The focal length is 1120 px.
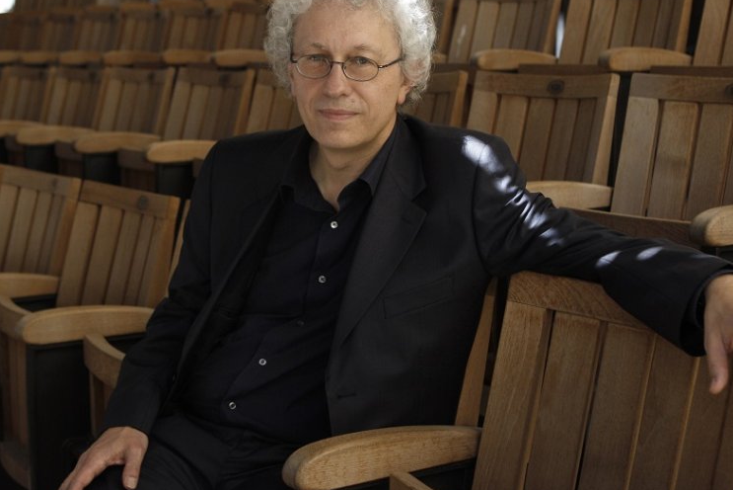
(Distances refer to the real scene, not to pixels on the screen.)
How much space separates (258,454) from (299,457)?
10.4 inches

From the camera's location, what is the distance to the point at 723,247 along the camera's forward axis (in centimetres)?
170

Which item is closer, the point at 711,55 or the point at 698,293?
the point at 698,293

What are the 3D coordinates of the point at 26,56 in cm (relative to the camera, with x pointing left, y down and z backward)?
(193, -107, -635)

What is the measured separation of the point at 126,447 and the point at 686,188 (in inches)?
45.4

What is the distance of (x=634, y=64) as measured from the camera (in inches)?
117

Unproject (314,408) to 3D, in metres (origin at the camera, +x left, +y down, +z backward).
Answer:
(0.07, 0.23, -1.59)

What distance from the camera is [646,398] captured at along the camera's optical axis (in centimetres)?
131

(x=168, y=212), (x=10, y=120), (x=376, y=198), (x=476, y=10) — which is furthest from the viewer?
(x=10, y=120)

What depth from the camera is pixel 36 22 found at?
7.66 meters

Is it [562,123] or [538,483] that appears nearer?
[538,483]

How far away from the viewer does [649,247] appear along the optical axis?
4.47 feet

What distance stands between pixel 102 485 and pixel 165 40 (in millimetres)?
4303

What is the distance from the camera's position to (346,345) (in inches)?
59.5

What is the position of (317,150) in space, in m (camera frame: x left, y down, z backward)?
(0.08, -0.14, -1.72)

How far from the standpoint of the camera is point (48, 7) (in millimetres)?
8922

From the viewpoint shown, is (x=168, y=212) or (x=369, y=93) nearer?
(x=369, y=93)

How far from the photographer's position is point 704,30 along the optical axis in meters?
3.23

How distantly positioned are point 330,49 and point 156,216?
1.00 m

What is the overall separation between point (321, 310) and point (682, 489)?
1.91 feet

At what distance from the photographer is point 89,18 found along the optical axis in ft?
22.1

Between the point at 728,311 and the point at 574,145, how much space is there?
1.28 m

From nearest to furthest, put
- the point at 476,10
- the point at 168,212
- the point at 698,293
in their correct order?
1. the point at 698,293
2. the point at 168,212
3. the point at 476,10
